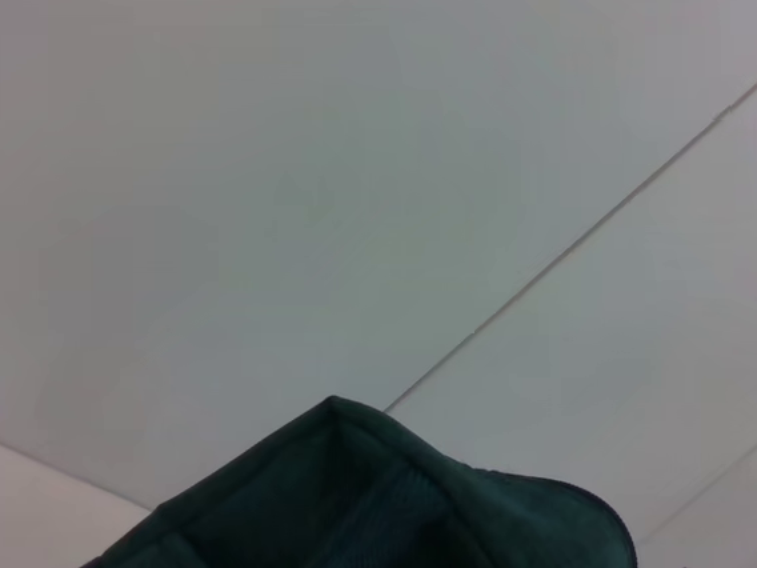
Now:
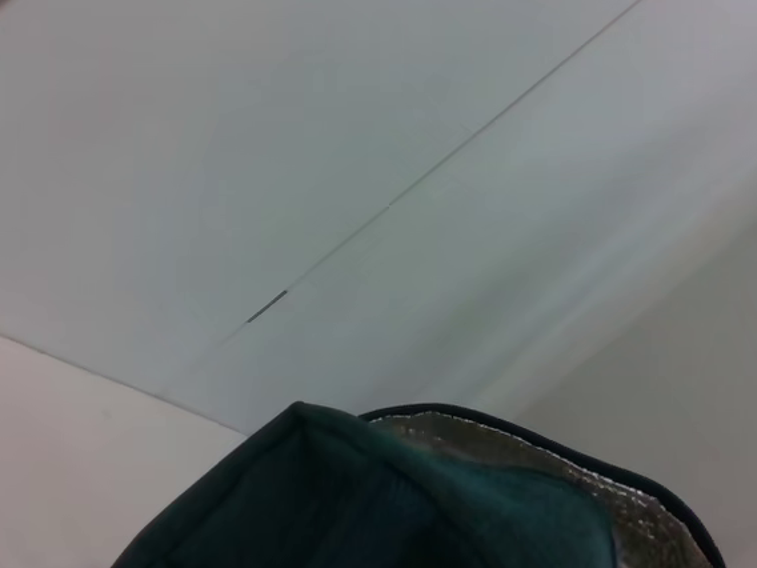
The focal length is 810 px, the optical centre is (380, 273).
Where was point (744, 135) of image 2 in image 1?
out of view
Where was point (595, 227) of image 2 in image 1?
out of view
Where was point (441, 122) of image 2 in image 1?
[753, 415]
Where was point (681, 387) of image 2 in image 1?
out of view
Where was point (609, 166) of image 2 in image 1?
out of view
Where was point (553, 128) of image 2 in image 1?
out of view
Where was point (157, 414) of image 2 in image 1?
out of view
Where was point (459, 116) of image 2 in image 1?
out of view
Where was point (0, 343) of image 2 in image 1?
out of view
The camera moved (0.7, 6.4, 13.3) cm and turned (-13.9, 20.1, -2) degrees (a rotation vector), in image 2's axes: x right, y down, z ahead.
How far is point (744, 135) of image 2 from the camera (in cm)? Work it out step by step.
Same point in image 1: out of view, so can't triangulate
Depth ≈ 109.0 cm
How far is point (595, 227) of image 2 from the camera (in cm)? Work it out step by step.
Same point in image 1: out of view, so can't triangulate
Depth ≈ 100.6 cm
